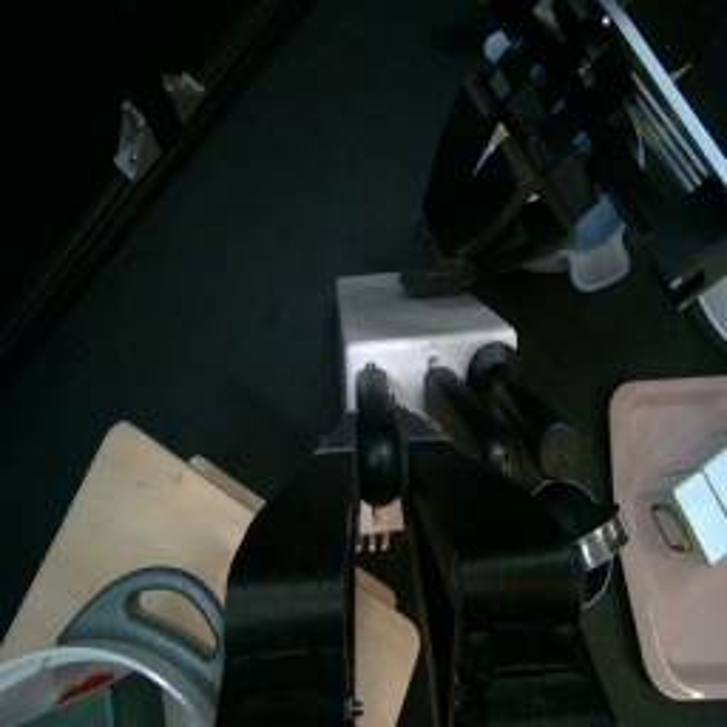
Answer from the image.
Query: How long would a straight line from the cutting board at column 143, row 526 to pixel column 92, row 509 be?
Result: roughly 2.2 cm
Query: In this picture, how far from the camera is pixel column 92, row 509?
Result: roughly 17.5 cm
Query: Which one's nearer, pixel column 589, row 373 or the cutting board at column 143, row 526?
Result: the cutting board at column 143, row 526
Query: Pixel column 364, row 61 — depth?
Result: roughly 36.0 cm
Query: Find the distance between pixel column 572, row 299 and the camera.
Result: roughly 32.4 cm
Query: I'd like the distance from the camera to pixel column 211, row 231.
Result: roughly 33.2 cm
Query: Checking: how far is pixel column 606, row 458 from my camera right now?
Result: roughly 30.3 cm
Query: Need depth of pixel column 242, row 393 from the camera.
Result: roughly 31.0 cm
